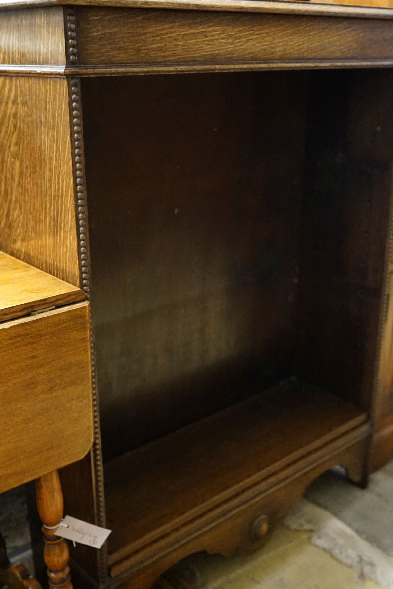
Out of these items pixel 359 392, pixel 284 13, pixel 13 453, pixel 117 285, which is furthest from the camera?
pixel 359 392

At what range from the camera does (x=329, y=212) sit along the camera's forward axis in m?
2.01

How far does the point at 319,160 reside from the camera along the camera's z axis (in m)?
2.00

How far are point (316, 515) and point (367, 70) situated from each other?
127 cm

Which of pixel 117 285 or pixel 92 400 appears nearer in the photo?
pixel 92 400

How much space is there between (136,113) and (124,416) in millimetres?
785

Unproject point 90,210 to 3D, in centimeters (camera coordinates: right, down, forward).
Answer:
(-25, -20, 155)

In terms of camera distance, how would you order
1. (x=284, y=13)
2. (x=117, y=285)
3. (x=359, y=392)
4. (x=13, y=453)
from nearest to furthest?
1. (x=13, y=453)
2. (x=284, y=13)
3. (x=117, y=285)
4. (x=359, y=392)

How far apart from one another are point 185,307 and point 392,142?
2.36ft

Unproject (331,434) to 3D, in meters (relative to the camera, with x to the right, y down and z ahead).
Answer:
(0.39, 0.40, 1.91)

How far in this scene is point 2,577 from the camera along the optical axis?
1.46 metres

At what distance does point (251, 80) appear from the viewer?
5.95 ft

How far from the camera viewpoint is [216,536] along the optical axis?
5.31 feet

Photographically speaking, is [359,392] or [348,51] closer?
[348,51]

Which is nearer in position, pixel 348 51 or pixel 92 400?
pixel 92 400

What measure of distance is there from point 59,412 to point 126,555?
48 cm

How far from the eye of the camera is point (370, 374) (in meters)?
1.99

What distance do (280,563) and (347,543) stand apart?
0.67 feet

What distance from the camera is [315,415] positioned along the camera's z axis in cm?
200

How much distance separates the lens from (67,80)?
3.43 ft

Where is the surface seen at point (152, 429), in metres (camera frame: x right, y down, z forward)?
(-0.12, 0.38, 1.86)

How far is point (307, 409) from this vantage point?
204 cm

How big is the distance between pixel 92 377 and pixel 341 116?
3.70 feet
